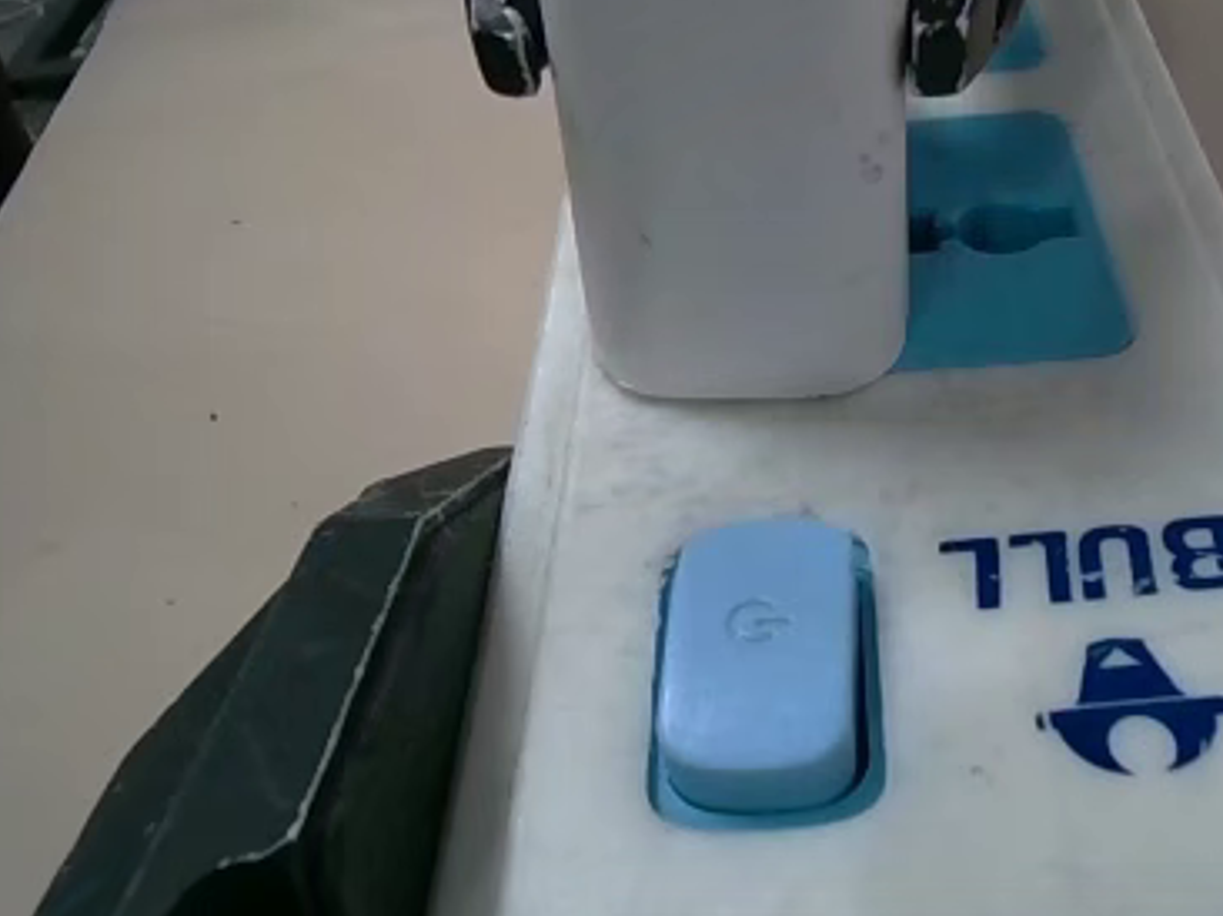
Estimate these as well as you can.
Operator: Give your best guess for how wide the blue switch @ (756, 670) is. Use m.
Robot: Best guess: 0.012 m.
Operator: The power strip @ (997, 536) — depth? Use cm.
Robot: Close to 8.1 cm.
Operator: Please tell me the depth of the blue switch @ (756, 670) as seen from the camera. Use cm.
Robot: 7.2 cm, roughly.
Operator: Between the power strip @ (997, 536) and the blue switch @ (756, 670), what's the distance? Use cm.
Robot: Just about 1.8 cm.
